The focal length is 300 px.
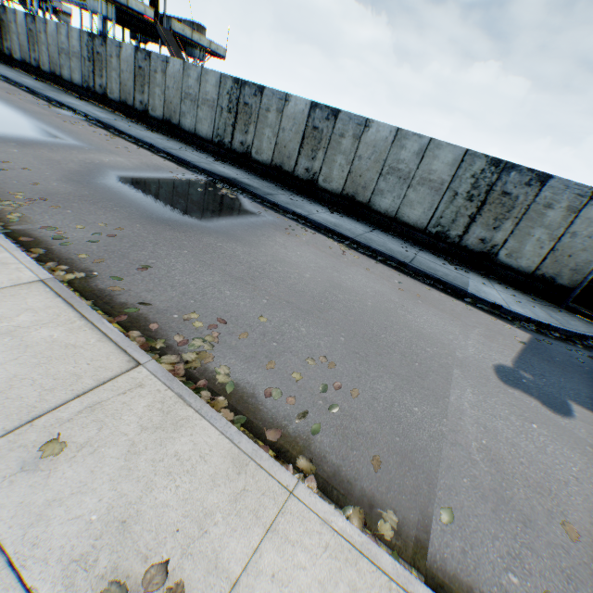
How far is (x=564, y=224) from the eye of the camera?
907 cm

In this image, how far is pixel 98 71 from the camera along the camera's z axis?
17234mm

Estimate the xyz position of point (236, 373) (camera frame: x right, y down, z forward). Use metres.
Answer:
(-0.71, 0.92, 3.53)

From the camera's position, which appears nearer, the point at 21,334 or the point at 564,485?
the point at 21,334

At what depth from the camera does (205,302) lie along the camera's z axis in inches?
179

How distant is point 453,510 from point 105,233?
6487 millimetres

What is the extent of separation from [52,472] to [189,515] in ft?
3.24

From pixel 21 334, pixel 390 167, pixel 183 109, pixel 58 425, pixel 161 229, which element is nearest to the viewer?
pixel 58 425

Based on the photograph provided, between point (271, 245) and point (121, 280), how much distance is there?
3.74m

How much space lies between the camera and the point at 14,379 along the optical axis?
2496 millimetres

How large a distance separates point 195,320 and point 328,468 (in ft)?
8.26

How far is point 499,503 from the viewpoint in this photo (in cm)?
309

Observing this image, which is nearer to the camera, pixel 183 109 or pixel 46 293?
pixel 46 293

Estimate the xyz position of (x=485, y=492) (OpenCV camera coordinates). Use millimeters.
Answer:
(2017, 2086, 3156)

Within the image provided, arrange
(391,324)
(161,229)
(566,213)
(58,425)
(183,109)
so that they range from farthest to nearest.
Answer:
(183,109) → (566,213) → (161,229) → (391,324) → (58,425)

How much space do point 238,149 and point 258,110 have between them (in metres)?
1.94

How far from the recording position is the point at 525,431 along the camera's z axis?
4.20 m

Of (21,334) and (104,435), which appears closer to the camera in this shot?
(104,435)

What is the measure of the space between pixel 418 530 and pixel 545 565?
1237 mm

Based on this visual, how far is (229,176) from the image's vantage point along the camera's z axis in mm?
11758

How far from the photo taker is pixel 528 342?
6969 mm

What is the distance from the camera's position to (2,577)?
62.4 inches

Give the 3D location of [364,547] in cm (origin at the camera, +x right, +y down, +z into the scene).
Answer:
(51, 187, 221)
